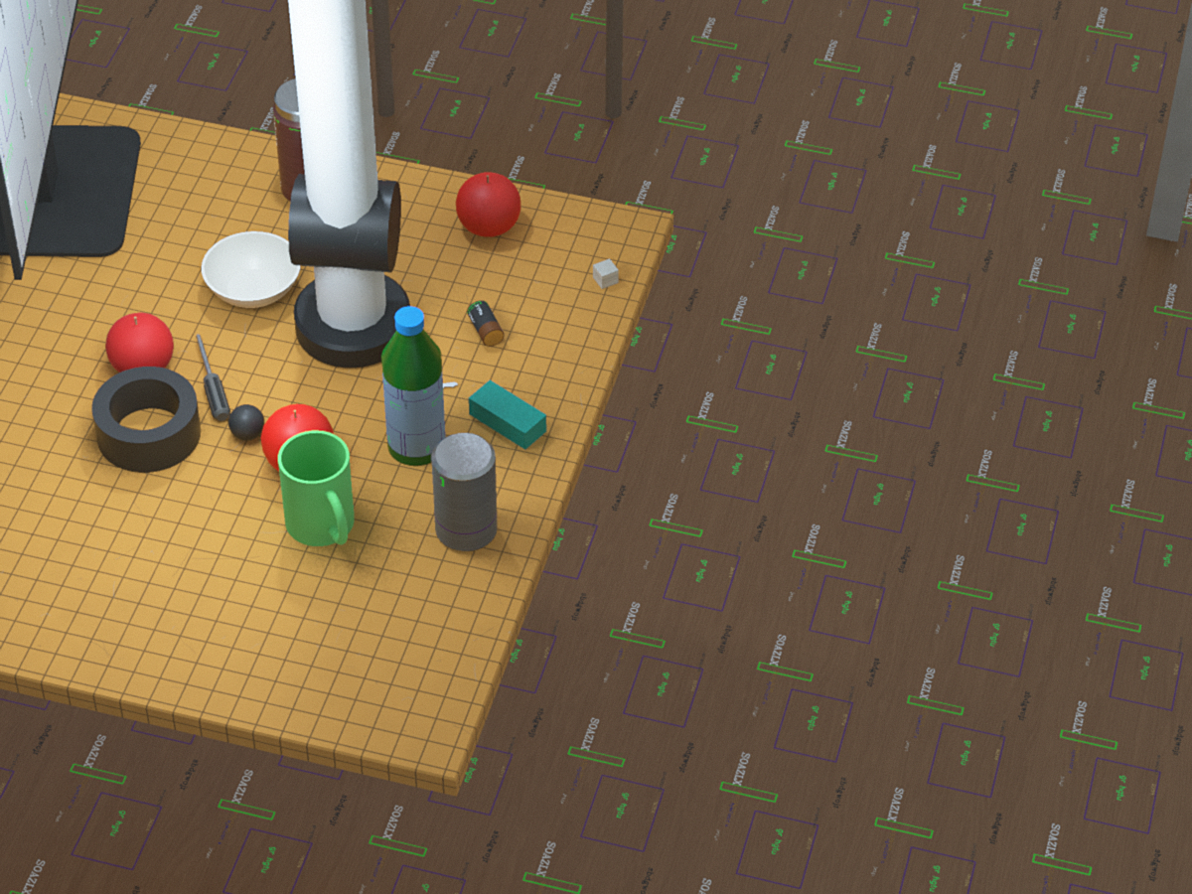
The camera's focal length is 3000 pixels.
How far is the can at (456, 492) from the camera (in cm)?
309.5
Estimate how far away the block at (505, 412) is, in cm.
338.0
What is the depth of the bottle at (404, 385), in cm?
320.7
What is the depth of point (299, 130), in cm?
343.7
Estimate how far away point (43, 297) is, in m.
3.428
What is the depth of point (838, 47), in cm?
514.8
